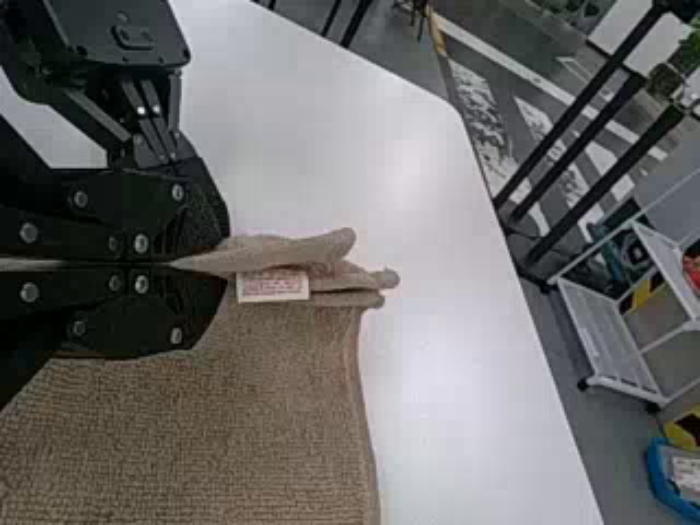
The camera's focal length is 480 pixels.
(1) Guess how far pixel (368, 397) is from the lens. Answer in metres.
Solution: 0.31
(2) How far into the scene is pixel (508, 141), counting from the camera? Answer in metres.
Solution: 3.33
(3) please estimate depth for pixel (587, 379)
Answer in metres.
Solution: 1.75
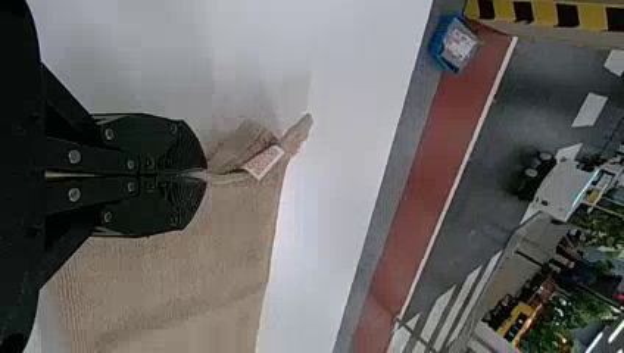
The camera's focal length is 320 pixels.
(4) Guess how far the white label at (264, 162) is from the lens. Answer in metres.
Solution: 0.27
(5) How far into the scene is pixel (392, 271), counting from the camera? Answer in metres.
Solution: 2.82
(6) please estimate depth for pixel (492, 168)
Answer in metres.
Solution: 3.34
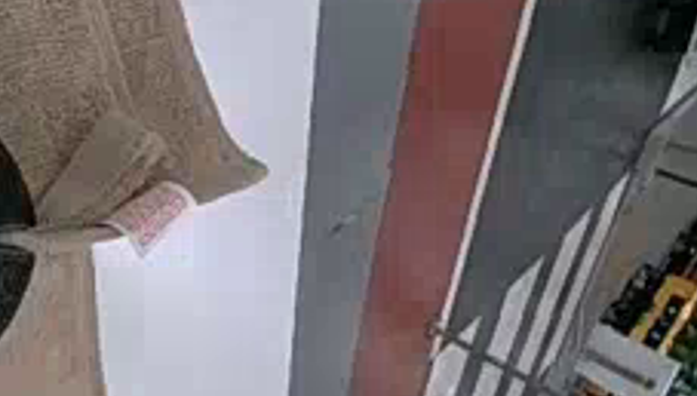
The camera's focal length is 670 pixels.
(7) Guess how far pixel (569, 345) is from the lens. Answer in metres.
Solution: 7.06
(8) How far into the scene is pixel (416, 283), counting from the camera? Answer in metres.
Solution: 3.20
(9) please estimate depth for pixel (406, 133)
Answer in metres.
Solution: 2.47
